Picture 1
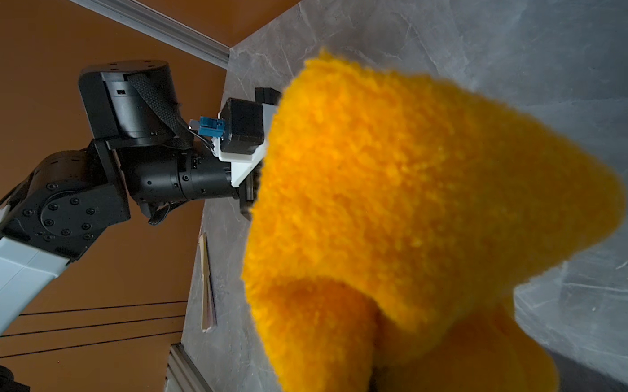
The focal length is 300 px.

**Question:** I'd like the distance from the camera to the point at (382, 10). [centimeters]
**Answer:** 39

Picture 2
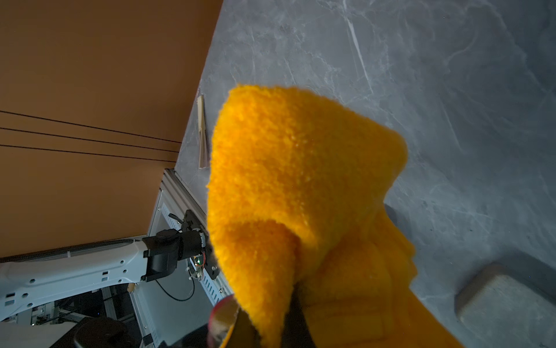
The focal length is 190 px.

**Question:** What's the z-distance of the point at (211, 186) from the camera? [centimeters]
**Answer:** 7

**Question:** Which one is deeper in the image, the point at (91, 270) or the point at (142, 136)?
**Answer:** point at (142, 136)

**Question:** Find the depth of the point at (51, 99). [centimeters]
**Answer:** 45

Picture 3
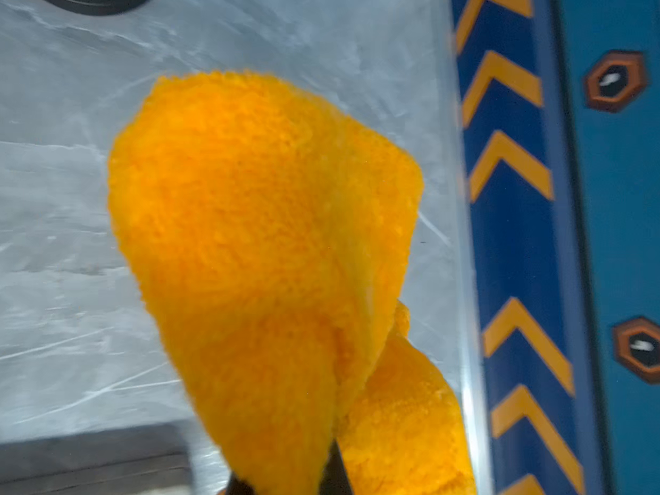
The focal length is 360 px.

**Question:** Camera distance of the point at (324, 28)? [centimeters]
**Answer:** 31

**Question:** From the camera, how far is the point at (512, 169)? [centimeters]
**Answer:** 39

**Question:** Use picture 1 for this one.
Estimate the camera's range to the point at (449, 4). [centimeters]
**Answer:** 31

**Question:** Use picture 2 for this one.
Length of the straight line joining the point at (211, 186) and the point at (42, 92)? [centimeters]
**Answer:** 64

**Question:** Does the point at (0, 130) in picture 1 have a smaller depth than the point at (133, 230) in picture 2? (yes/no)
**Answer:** yes

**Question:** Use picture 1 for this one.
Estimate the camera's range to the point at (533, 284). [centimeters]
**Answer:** 23

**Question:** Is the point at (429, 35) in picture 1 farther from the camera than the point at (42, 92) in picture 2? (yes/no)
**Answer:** no

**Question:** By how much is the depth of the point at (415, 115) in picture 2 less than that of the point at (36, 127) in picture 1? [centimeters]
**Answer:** 38

